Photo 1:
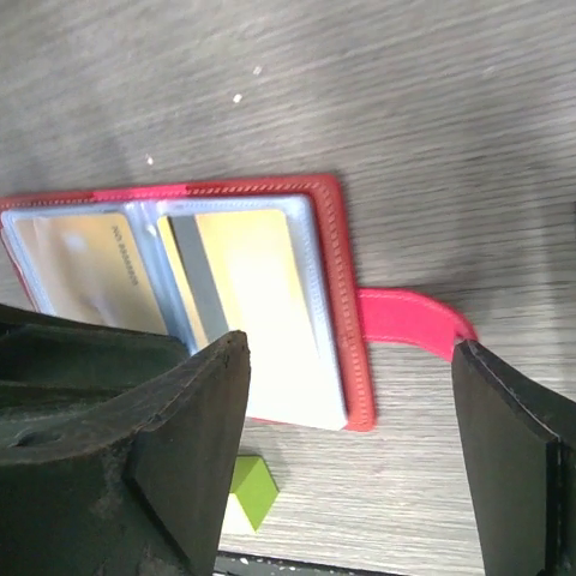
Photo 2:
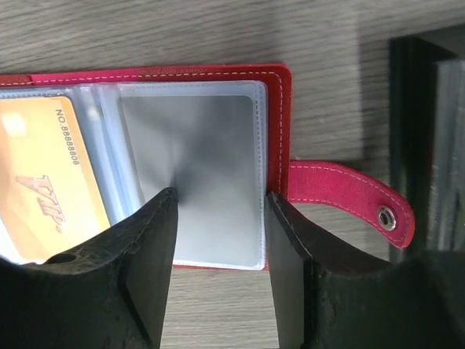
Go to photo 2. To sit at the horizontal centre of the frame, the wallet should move right.
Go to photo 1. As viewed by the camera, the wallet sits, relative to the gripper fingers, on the left.
